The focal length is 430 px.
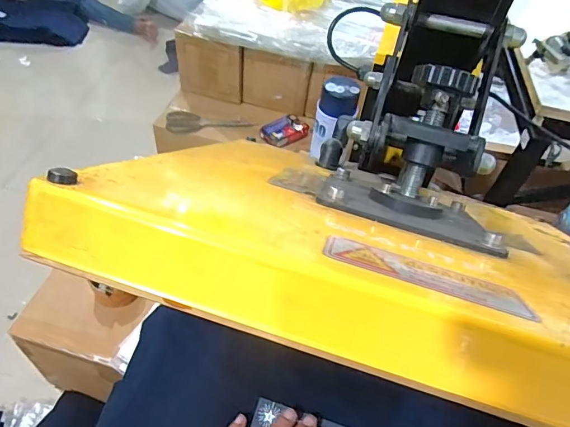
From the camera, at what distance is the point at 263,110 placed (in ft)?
3.360

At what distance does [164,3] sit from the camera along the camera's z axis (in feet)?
7.115

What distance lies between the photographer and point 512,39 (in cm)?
38.2

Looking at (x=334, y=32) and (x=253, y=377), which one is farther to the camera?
(x=334, y=32)

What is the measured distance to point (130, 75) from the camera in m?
1.982

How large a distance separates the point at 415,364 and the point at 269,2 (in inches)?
33.62

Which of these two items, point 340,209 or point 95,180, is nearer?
point 95,180

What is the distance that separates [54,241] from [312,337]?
0.417 feet

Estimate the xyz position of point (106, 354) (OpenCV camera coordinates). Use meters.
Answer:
(-0.281, 0.221, 0.682)

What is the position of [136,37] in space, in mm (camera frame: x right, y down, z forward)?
(-722, -854, 2111)

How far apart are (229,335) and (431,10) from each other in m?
0.362

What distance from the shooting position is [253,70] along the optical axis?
3.147ft

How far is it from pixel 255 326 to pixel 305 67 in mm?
806

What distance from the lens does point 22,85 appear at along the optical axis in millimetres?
1880

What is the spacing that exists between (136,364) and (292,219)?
0.283 m

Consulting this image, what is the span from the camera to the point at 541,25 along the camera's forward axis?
0.931 metres

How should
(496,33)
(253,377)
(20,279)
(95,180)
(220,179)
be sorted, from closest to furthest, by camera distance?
(95,180), (220,179), (496,33), (253,377), (20,279)

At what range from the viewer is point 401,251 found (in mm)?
243

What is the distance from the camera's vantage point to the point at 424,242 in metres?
0.275

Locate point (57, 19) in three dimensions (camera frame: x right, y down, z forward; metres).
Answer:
(-1.090, -0.931, 2.089)

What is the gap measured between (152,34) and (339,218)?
207.9cm

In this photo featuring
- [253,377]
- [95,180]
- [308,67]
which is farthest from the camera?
[308,67]

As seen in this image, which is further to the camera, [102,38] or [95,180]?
[102,38]
